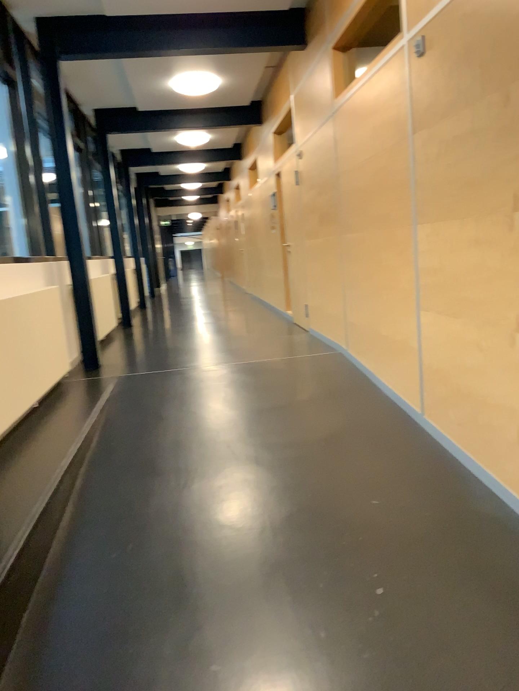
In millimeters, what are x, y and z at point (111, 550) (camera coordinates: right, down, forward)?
(-633, 914, 2463)

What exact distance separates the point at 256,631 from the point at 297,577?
0.31 m

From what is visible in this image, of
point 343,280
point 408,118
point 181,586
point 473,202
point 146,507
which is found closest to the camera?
point 181,586

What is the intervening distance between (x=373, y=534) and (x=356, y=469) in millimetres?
615

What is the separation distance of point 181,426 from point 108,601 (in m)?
1.72

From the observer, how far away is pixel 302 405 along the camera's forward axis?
411 cm

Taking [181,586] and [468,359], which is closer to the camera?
[181,586]

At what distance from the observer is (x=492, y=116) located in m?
2.43

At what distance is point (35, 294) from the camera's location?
3873mm

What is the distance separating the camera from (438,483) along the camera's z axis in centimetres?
284

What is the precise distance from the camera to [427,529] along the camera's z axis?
2459 mm

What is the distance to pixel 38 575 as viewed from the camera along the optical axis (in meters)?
2.28

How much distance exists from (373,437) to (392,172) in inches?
64.5

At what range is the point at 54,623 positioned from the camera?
2059 mm

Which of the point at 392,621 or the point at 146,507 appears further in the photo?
the point at 146,507

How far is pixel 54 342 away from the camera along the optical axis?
4531 mm

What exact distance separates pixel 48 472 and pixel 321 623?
5.17ft

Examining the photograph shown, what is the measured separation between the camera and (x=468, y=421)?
9.49ft

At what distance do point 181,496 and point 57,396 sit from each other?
1.81m

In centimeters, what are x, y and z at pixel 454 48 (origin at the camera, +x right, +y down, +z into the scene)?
(91, -134, 265)

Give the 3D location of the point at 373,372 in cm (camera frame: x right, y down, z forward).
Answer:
(85, 26, 427)

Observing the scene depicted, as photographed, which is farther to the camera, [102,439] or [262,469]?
[102,439]

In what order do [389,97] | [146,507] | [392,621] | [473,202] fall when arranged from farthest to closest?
[389,97] → [146,507] → [473,202] → [392,621]
